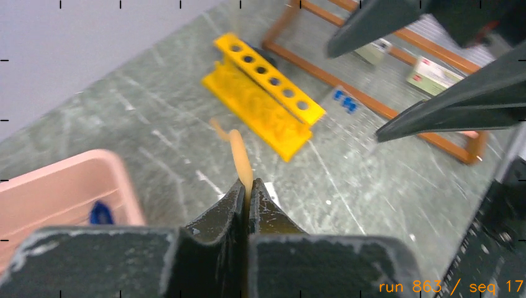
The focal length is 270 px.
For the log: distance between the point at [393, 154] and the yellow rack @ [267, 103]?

10.6 inches

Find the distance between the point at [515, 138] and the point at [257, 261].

30.8 inches

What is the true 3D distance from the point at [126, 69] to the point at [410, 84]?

23.9 inches

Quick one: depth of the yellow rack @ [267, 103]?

20.6 inches

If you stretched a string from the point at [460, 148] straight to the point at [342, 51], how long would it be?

19.4 inches

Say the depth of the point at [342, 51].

7.2 inches

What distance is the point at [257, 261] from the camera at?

1.3 inches

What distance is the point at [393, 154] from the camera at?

20.8 inches

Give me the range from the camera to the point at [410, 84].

23.3 inches

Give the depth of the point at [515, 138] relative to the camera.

22.9 inches

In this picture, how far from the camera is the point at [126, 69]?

21.0 inches

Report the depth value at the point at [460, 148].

20.9 inches

